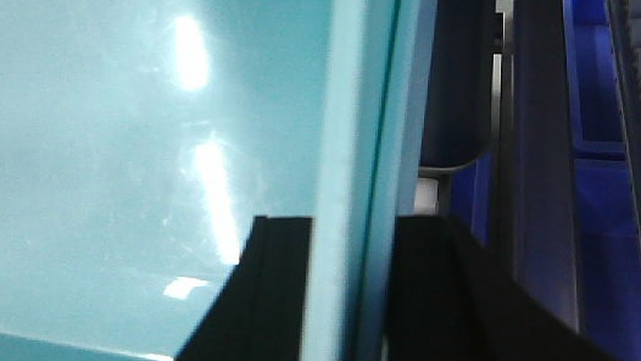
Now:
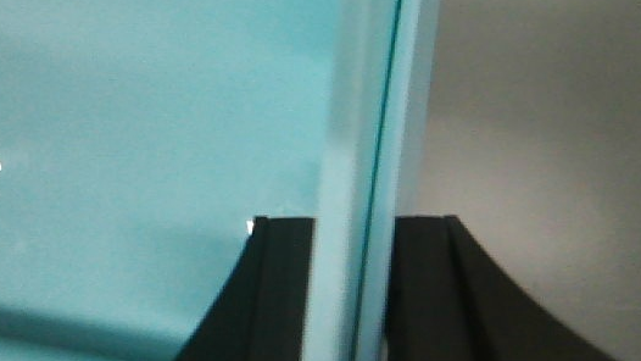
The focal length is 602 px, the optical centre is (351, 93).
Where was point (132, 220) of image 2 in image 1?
[9, 240]
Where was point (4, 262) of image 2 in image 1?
out of view
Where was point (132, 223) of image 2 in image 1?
[9, 244]
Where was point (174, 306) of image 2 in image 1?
[54, 322]
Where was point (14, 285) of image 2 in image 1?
out of view
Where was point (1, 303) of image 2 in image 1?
out of view
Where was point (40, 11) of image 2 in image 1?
out of view
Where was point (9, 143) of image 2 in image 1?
out of view
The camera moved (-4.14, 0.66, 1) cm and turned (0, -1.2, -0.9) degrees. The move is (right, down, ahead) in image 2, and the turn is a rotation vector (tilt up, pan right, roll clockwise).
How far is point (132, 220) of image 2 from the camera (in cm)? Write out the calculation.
In image 1: (9, 240)
Lens distortion: small
Without the rotation = (9, 240) rotated by (0, 1.2, 0.9) degrees = (23, 233)
Parallax in x = 23 - 132 = -109 px
Pixels from centre = 23 - 351 = -328 px
Depth = (focal length × move right - pixels from centre × move ahead) / parallax = (602 × (-4.14) - (-328) × 1) / (-109) = (-2492.28 - (-328)) / (-109) = -2164.28 / (-109) = 19.9 cm
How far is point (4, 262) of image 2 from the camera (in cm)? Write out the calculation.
In image 1: out of view, so can't triangulate
Depth ≈ 21.3 cm
